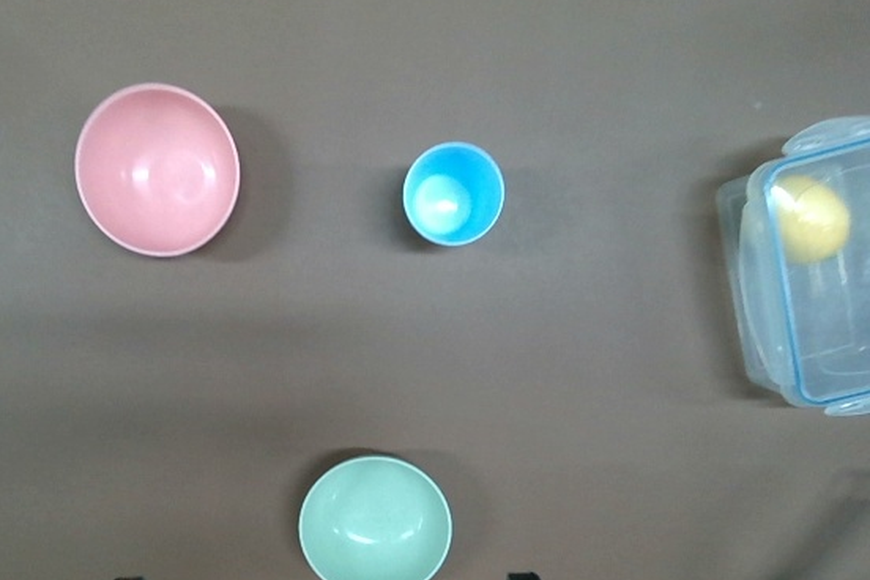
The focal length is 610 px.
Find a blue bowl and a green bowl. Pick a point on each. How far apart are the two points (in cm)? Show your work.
Blue bowl: pixel (454, 188), depth ~ 52.9 cm
Green bowl: pixel (374, 519), depth ~ 58.0 cm
Difference in the image plane ~ 30.8 cm
Depth difference = 58.0 - 52.9 = 5.1 cm
Total distance = sqrt(difference in the image plane**2 + depth difference**2) = sqrt(30.8**2 + 5.1**2) = 31.2 cm
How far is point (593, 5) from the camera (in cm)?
51.3
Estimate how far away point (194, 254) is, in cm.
55.3
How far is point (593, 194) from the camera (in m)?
0.537
